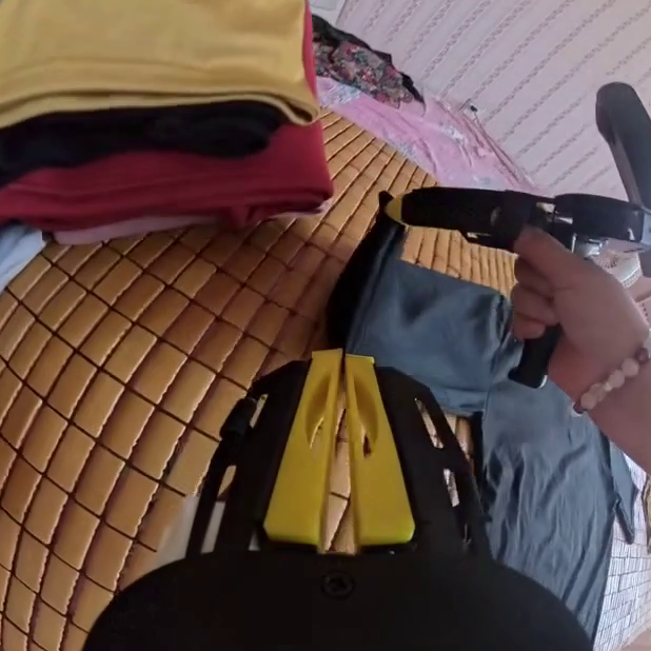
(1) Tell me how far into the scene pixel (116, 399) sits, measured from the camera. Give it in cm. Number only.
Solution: 16.7
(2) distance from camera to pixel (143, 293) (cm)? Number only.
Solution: 20.8
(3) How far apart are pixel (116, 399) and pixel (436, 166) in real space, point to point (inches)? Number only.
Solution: 26.9
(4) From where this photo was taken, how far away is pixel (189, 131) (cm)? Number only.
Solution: 14.4
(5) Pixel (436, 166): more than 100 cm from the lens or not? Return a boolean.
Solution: false
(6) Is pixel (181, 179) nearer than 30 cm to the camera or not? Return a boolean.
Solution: true
